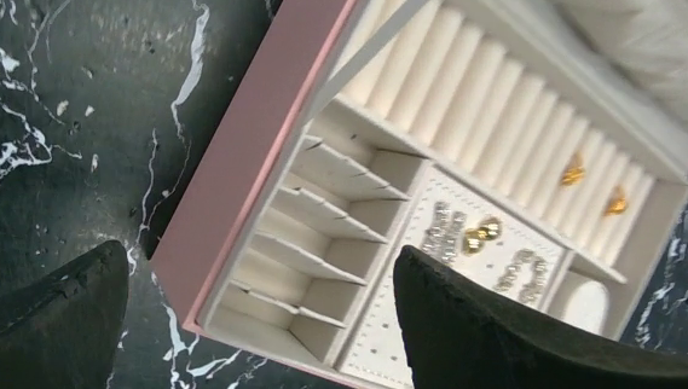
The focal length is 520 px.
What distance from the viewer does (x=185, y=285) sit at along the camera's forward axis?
7.79 inches

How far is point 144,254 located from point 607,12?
230mm

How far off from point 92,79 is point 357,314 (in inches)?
6.17

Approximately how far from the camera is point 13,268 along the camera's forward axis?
0.221 meters

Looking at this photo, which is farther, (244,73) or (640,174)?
(640,174)

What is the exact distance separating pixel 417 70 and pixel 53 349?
176 mm

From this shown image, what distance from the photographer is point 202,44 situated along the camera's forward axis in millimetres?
244

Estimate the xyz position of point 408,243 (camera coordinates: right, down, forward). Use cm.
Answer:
(2.6, 2.1, 23.0)

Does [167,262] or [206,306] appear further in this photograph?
[167,262]

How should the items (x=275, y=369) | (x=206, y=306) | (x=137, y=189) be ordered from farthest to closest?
(x=275, y=369) → (x=137, y=189) → (x=206, y=306)

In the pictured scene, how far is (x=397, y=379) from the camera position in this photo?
23.9 cm

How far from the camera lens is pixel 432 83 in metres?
0.229

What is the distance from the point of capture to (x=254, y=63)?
0.820ft

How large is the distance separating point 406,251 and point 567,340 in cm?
6.0

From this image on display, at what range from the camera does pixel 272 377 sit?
0.302 metres

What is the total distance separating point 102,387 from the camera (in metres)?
0.120

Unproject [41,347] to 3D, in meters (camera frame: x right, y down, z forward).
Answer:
(-0.053, 0.027, 0.086)

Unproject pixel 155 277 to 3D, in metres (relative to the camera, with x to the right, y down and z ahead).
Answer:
(-0.096, 0.042, 0.255)

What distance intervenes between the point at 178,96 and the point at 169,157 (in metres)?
0.030

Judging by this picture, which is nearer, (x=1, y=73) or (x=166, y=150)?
(x=1, y=73)

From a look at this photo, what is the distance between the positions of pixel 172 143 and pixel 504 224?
0.535 feet

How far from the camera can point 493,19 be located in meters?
0.231

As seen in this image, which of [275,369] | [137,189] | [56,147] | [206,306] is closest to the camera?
[206,306]
